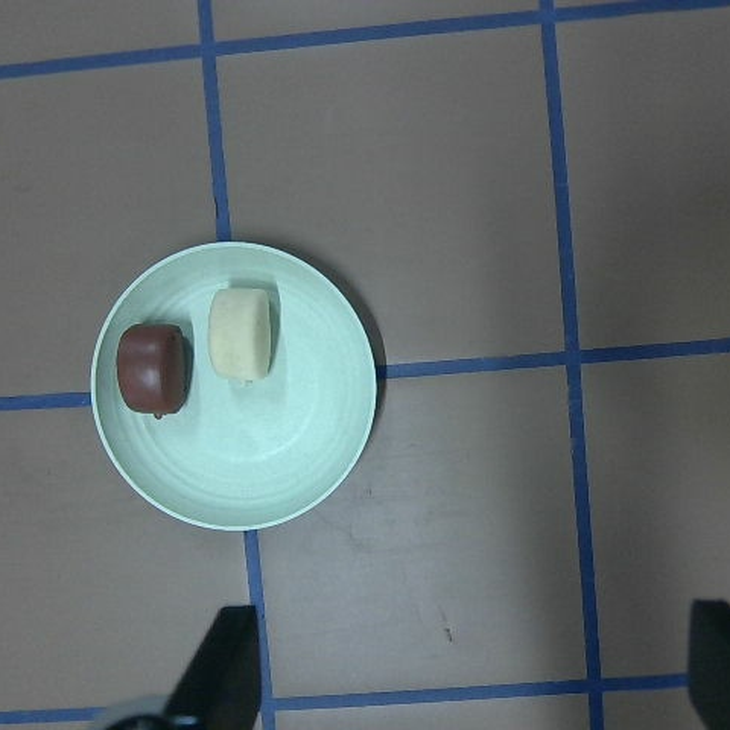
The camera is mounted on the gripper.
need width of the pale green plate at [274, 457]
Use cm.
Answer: 20.1 cm.
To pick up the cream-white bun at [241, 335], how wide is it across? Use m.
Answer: 0.042 m.
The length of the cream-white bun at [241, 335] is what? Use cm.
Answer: 6.4 cm.
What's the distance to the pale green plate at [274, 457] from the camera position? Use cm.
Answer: 51.2 cm.
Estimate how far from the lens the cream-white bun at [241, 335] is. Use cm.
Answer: 46.8 cm.
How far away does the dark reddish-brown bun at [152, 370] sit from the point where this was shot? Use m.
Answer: 0.474 m.
